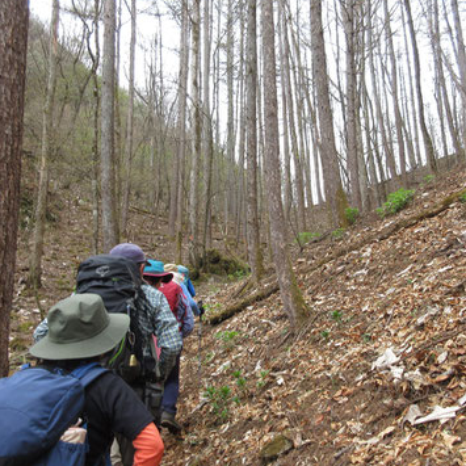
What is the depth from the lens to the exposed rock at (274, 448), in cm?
319.1
